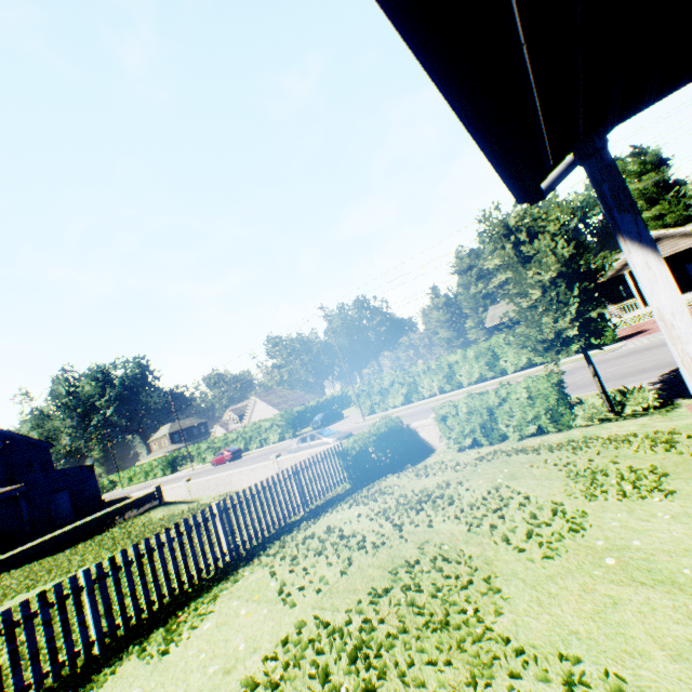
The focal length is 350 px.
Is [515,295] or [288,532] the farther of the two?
[515,295]

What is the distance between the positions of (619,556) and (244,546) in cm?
687

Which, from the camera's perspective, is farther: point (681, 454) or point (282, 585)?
point (681, 454)

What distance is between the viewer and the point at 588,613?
3391 mm

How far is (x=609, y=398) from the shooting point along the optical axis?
9727mm

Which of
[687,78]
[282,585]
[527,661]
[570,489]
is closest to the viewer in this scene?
[687,78]

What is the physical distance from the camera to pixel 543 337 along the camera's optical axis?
9695 mm

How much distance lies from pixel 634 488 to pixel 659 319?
3.93 m

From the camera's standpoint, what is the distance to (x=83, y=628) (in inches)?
207

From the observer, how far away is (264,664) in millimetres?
3719

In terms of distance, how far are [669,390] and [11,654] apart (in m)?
16.0

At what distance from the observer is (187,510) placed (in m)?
19.5

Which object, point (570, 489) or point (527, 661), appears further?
point (570, 489)

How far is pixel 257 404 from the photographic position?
5906cm

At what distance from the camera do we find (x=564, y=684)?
283cm

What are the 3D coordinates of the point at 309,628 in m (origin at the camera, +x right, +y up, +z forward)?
(-0.42, -3.29, 4.03)

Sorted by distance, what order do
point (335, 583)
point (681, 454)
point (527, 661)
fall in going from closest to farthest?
point (527, 661), point (335, 583), point (681, 454)

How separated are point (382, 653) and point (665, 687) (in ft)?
7.42

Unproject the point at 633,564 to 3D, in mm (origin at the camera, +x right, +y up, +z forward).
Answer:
(3173, -2420, 3824)

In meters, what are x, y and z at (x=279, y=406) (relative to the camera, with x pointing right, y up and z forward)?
(-11.00, -9.93, 57.25)

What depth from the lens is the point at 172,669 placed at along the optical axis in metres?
4.23

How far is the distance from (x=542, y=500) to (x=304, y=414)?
2010 inches

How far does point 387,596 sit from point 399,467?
8.19 m
